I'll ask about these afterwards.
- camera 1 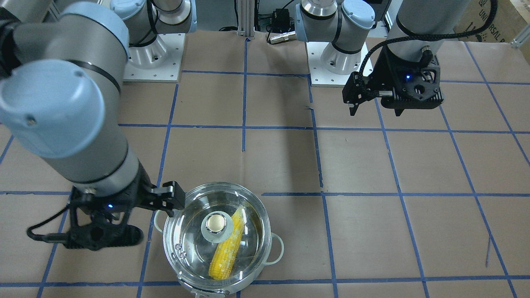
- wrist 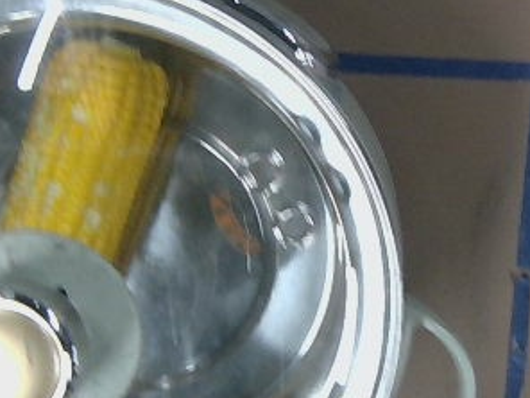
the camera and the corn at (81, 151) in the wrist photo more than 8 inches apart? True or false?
true
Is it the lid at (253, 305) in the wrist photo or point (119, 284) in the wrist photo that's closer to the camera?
point (119, 284) in the wrist photo
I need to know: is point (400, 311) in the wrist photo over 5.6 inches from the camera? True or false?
true
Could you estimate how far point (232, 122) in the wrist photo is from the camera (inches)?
14.6 inches
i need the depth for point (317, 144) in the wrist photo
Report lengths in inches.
11.4 inches
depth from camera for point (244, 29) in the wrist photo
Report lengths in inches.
11.3 inches
